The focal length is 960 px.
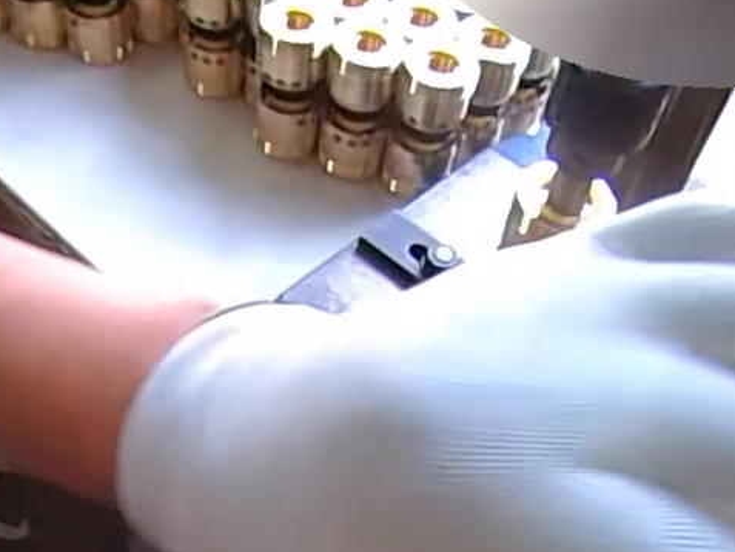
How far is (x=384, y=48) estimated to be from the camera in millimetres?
525

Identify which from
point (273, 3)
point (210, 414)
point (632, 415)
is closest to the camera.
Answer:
point (632, 415)

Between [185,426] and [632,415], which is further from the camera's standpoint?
[185,426]

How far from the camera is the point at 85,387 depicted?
231 millimetres

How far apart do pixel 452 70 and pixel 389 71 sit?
3.4 centimetres

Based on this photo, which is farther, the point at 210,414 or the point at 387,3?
the point at 387,3

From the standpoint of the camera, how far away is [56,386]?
0.766 feet

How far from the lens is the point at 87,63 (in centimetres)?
62.8

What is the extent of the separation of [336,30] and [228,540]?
398 millimetres

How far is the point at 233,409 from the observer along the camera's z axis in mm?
192

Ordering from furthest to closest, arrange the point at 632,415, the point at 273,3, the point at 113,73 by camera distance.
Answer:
the point at 113,73, the point at 273,3, the point at 632,415

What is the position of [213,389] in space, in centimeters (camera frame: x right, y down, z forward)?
(-3.2, 2.4, 20.0)

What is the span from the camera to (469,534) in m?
0.144

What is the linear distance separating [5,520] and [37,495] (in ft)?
0.169

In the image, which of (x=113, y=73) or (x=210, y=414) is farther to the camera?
(x=113, y=73)

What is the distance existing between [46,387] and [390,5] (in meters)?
0.379

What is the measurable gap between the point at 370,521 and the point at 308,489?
0.014 metres

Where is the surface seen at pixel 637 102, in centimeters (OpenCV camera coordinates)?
(9.5, -6.1, 34.4)

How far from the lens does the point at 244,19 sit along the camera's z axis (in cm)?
57.3

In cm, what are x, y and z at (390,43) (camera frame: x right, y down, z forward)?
(1.2, -12.8, 53.0)

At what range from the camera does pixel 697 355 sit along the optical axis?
0.150 meters

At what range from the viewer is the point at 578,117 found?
363 mm

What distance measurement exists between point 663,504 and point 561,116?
247mm
